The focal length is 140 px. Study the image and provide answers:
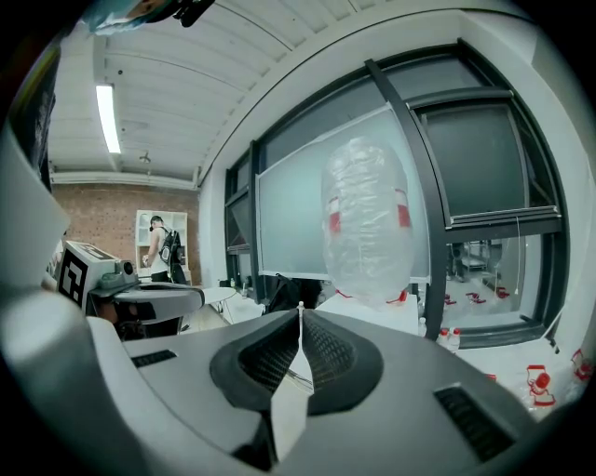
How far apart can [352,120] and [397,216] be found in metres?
1.147

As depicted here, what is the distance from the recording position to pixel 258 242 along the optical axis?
5.763 ft

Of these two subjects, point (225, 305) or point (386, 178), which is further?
point (225, 305)

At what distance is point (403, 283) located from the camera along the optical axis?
0.308 metres

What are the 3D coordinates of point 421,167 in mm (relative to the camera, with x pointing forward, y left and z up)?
(615, -700, 414)

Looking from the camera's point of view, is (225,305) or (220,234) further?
(220,234)

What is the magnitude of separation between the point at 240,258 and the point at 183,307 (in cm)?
237.8

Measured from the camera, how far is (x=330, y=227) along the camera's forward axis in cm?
42.1

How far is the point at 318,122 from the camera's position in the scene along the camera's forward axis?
1209 mm

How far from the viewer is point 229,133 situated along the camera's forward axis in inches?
64.06

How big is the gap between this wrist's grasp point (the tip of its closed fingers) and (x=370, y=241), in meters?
0.274

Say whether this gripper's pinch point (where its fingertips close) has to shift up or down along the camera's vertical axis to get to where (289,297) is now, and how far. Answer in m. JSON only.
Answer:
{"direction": "down", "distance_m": 0.468}

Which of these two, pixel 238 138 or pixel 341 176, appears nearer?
pixel 341 176

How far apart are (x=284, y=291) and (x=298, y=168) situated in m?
1.186

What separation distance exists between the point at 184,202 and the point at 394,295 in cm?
394.5

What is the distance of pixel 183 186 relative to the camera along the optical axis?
2586 mm

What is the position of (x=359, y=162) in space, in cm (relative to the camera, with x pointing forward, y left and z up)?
(33.1, -15.8, 20.5)

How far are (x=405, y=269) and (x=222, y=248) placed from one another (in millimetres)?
2595

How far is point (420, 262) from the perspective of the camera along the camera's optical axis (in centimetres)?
69.1

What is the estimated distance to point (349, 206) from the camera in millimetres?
357

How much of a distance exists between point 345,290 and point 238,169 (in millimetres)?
2817

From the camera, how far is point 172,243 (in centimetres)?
194.9

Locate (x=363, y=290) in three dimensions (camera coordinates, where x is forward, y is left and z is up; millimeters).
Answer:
(322, -157, -128)

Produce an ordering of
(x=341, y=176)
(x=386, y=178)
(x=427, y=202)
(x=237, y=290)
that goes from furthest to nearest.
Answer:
(x=237, y=290) > (x=427, y=202) > (x=341, y=176) > (x=386, y=178)

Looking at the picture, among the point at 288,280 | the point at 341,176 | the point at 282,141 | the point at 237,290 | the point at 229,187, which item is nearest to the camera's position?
the point at 341,176

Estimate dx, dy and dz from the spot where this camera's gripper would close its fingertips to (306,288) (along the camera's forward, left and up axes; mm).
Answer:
(1200, -69, -423)

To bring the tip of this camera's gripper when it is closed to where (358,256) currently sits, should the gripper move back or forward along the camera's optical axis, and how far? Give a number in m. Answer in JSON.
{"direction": "forward", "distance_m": 0.212}
